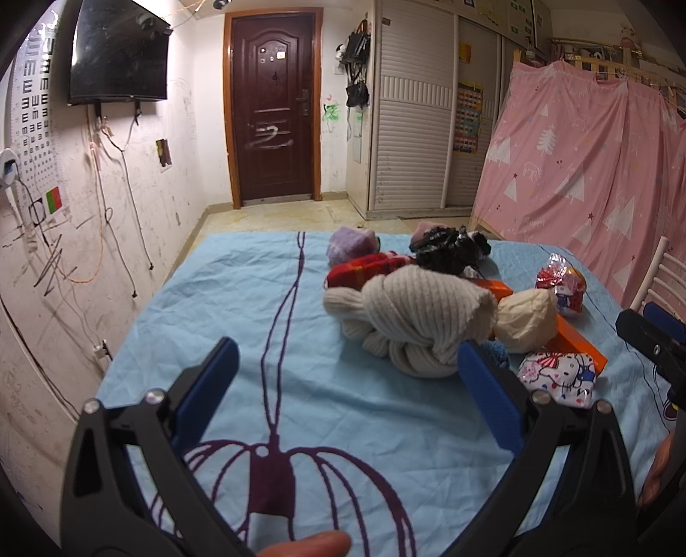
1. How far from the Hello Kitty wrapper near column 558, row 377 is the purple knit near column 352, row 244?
206 mm
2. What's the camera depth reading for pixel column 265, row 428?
130 mm
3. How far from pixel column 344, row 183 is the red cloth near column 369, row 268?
2594 mm
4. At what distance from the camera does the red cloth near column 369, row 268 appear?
197 mm
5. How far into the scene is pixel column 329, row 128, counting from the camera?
2260 mm
